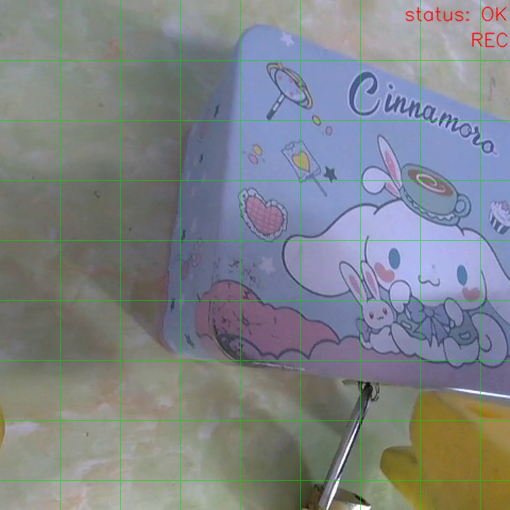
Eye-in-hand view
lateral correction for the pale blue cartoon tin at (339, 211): 4.8 centimetres right
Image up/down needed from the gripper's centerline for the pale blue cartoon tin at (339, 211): up
